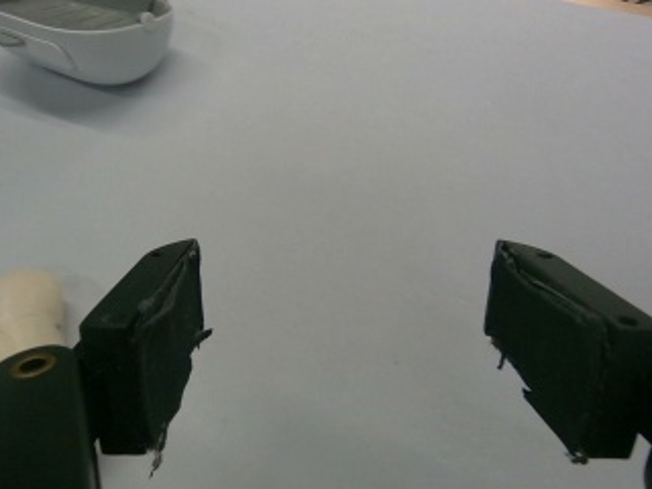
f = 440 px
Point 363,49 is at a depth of 12 inches.
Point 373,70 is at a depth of 12 inches.
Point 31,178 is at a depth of 10 inches.
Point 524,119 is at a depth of 11 inches.
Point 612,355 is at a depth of 3 inches.
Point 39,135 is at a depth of 10 inches.
